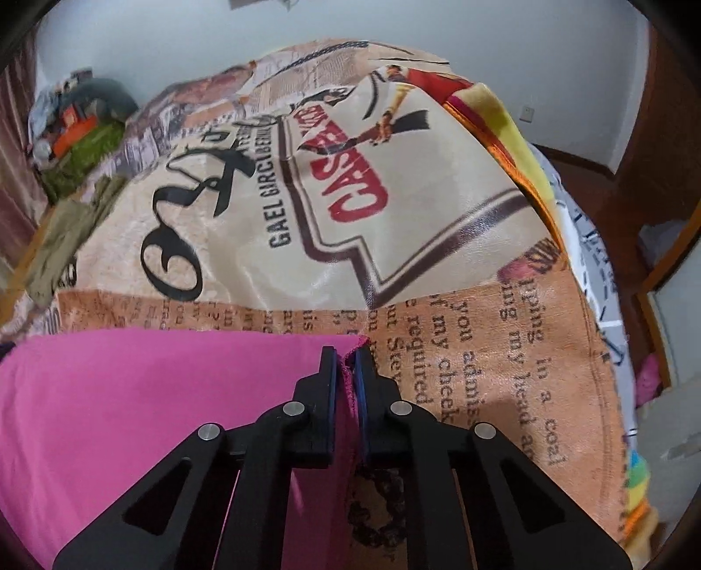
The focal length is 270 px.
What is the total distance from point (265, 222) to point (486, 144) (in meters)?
0.21

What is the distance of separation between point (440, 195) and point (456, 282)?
1.80 inches

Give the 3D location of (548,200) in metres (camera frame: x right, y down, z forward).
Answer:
(0.163, -0.072, 0.161)

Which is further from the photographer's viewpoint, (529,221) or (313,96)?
(313,96)

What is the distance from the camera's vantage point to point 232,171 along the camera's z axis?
0.17m

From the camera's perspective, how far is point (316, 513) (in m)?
0.08

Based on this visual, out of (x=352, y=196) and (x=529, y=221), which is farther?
(x=352, y=196)

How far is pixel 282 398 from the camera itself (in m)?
0.09

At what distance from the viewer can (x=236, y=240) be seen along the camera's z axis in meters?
0.15

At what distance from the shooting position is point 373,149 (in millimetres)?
163

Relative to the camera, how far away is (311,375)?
92 millimetres

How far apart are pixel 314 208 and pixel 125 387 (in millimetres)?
146

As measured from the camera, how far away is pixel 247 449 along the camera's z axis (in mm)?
58

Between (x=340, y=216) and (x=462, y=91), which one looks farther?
(x=462, y=91)

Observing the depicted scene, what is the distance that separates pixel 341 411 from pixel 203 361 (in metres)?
0.06

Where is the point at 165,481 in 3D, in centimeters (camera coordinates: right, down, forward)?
(-4.5, 4.9, 4.5)

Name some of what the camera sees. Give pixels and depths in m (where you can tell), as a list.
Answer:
- floor [632, 292]
- pink pants [154, 394]: 0.085 m

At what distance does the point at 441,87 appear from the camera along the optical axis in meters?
0.19
